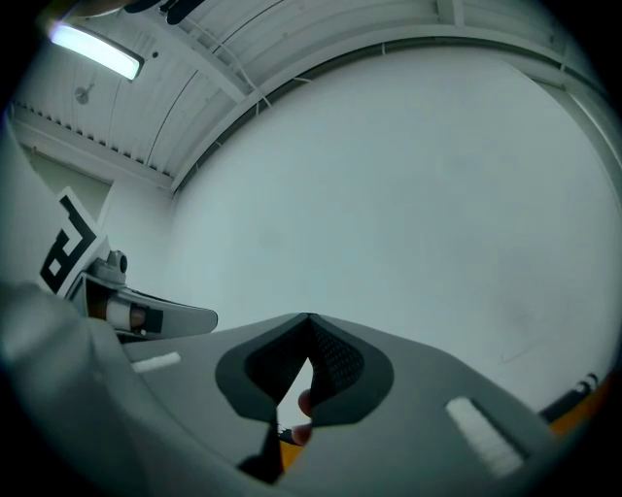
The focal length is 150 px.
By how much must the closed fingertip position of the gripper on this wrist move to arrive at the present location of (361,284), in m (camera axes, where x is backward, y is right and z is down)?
(-0.256, 0.138, 0.052)

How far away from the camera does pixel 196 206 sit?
1.134 m

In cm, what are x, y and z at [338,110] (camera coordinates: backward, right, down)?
(-55.2, 13.6, -64.6)

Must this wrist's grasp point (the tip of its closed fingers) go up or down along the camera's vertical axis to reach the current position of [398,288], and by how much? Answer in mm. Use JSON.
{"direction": "down", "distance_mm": 54}

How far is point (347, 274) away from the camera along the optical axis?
0.387m

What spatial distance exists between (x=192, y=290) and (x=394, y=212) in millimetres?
1215

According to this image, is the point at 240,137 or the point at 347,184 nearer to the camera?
the point at 347,184

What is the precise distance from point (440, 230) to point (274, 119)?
1.134 meters

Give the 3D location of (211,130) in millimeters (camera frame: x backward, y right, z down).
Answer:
(-1093, -1002, -1157)

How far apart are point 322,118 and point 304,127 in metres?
0.099

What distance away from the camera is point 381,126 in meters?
0.427

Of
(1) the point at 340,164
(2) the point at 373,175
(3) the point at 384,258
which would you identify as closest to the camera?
(3) the point at 384,258

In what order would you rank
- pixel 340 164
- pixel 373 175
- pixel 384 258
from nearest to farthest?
pixel 384 258, pixel 373 175, pixel 340 164

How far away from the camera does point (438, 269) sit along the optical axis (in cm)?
28.0

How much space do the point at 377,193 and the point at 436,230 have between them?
0.622ft

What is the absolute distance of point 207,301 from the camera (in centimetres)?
70.5

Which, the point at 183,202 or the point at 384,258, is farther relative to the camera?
the point at 183,202

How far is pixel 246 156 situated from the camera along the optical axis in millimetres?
850

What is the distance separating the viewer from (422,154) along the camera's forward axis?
1.124 ft

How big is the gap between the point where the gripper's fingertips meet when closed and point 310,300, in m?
0.333

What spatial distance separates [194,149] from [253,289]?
6.152 feet

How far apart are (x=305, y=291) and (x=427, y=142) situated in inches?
24.38

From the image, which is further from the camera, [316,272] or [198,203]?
[198,203]

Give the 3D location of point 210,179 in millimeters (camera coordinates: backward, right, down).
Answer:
(-1122, -910, -597)

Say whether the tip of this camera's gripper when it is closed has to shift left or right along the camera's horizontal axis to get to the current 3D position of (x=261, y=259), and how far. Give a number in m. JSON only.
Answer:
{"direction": "left", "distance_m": 0.182}

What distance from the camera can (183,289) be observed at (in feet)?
3.086

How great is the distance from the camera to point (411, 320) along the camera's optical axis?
0.931ft
